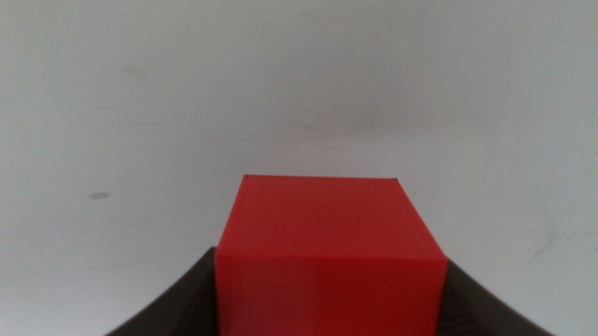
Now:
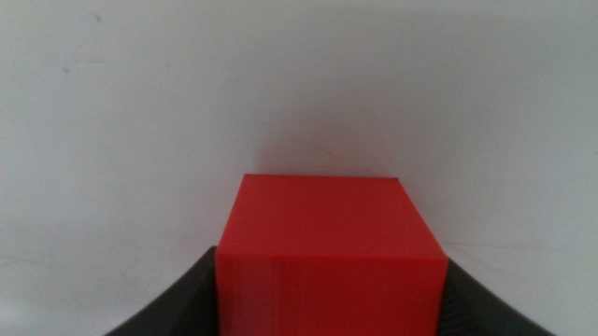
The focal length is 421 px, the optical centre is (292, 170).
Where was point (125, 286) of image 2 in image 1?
out of view
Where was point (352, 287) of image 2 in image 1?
moved
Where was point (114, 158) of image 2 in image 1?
out of view
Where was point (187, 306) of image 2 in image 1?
on the gripper
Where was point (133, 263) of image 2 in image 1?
out of view
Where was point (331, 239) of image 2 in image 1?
on the gripper
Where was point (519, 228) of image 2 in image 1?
out of view
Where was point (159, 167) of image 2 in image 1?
out of view
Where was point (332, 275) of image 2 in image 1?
moved
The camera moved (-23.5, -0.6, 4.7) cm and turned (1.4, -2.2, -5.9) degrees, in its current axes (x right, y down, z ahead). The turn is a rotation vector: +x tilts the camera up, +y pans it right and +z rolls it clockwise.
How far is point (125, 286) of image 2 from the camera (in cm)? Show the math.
In image 1: out of view, so can't triangulate
Estimated depth ≈ 15.4 cm
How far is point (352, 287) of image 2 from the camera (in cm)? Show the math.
In image 1: it moved, so can't triangulate
Estimated depth ≈ 8.9 cm
